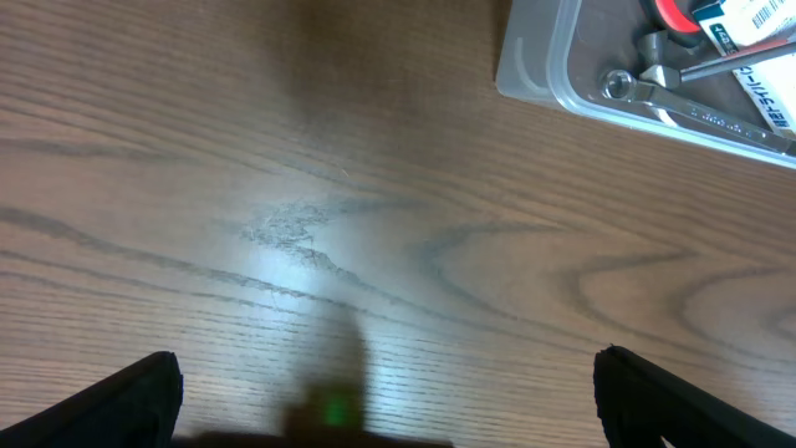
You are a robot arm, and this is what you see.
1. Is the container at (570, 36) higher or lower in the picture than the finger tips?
higher
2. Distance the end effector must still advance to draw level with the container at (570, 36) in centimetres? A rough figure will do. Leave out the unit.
10
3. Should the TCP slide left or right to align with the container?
right
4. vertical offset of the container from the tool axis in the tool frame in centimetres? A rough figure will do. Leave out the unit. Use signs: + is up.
7
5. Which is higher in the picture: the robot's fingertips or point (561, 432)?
the robot's fingertips
